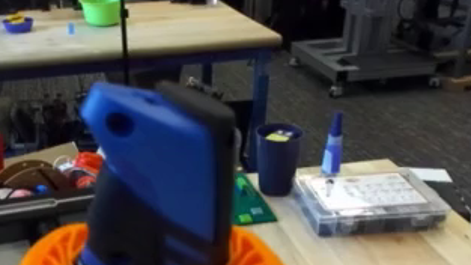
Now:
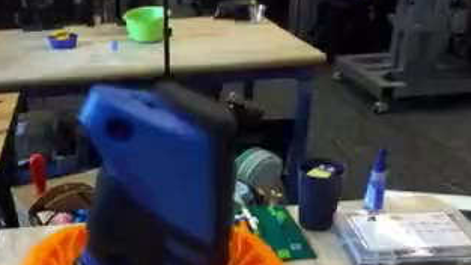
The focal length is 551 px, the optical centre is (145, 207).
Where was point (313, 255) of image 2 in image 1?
[274, 218]
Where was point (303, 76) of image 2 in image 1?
[260, 57]
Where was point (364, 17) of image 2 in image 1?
[318, 5]
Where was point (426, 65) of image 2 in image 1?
[378, 49]
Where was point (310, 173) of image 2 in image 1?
[268, 137]
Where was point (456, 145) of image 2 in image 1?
[408, 126]
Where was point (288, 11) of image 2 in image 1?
out of view
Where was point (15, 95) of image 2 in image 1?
out of view
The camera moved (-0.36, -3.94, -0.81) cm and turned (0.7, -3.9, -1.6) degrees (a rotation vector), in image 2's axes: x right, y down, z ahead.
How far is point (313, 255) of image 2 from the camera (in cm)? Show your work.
In image 1: (274, 218)
Lens distortion: small
With the camera's turn undone = (274, 218) rotated by (-0.7, 3.9, 1.6) degrees = (314, 229)
Disparity in y = 229 − 255 = -26 px
Pixels from centre = 229 − 207 = 22 px
Depth = (focal length × move down − pixels from centre × move ahead) / disparity = (551 × (-3.94) − 22 × (-0.81)) / (-26) = (-2170.94 − (-17.82)) / (-26) = -2153.12 / (-26) = 82.8 cm
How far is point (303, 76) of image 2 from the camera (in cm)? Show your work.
In image 1: (260, 57)
Lens distortion: small
With the camera's turn undone = (260, 57) rotated by (-0.7, 3.9, 1.6) degrees = (303, 66)
Disparity in y = 66 − 76 = -10 px
Pixels from centre = 66 − 207 = -141 px
Depth = (focal length × move down − pixels from centre × move ahead) / disparity = (551 × (-3.94) − (-141) × (-0.81)) / (-10) = (-2170.94 − 114.21) / (-10) = -2285.15 / (-10) = 228.5 cm
